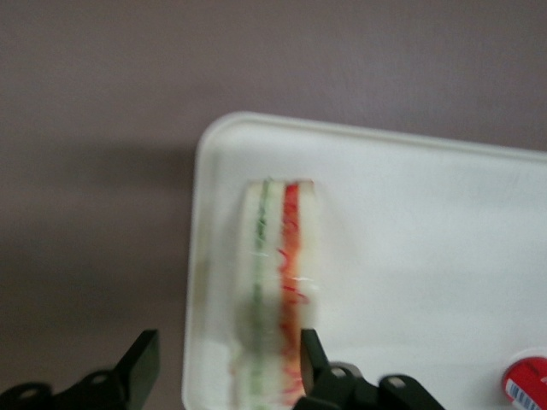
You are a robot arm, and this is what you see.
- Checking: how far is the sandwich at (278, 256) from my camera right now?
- About 19.6 cm
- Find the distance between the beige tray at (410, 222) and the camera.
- About 25.1 cm
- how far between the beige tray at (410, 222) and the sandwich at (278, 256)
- About 11.7 cm
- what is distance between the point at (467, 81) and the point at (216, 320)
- About 25.8 cm
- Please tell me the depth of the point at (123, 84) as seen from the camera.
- About 22.9 cm
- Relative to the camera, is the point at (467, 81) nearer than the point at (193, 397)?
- Yes
